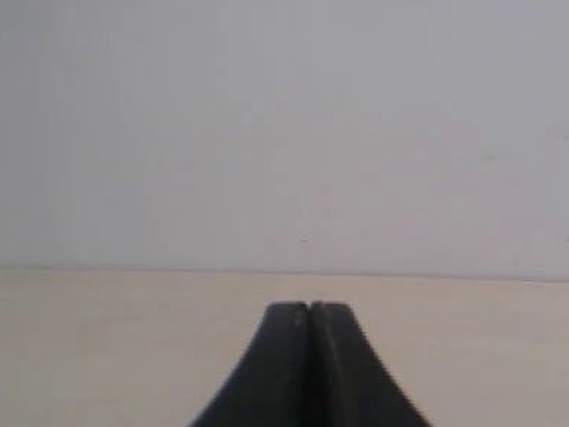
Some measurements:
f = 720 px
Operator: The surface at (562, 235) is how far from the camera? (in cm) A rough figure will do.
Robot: 67 cm
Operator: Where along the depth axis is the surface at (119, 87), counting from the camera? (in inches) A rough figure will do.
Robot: 25 in
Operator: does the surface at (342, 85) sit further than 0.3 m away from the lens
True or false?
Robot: True
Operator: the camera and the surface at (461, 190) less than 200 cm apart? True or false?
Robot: True
